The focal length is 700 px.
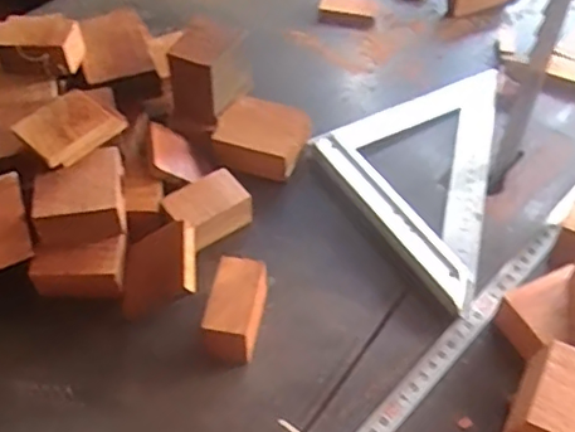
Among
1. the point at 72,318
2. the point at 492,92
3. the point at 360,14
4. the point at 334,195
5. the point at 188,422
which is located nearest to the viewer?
the point at 188,422

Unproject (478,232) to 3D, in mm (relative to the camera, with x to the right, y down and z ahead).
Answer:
(135, 12, 500)

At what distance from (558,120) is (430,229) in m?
0.173

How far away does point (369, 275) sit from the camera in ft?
1.568

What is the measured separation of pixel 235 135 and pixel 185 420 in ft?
0.709

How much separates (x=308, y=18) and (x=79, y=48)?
0.228m

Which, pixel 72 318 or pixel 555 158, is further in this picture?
pixel 555 158

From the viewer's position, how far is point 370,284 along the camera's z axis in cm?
47.4

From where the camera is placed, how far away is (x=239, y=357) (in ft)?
1.425

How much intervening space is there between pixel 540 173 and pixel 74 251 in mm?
350

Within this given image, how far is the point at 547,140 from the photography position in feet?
1.864

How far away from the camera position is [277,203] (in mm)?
531

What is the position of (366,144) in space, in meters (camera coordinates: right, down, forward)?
(0.063, -0.057, 0.561)

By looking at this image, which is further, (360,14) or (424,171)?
(360,14)

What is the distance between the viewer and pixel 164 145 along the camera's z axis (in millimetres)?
515

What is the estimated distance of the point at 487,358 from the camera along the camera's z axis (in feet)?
1.438

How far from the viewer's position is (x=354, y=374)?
431 mm

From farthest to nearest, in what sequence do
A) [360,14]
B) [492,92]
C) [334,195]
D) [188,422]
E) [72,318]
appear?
1. [360,14]
2. [492,92]
3. [334,195]
4. [72,318]
5. [188,422]

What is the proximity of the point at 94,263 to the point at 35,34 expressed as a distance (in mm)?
192

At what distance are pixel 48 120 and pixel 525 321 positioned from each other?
1.093ft

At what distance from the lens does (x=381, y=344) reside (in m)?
0.445

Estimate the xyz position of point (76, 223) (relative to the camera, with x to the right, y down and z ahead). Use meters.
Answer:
(-0.137, 0.005, 0.449)

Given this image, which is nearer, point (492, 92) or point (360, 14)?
point (492, 92)
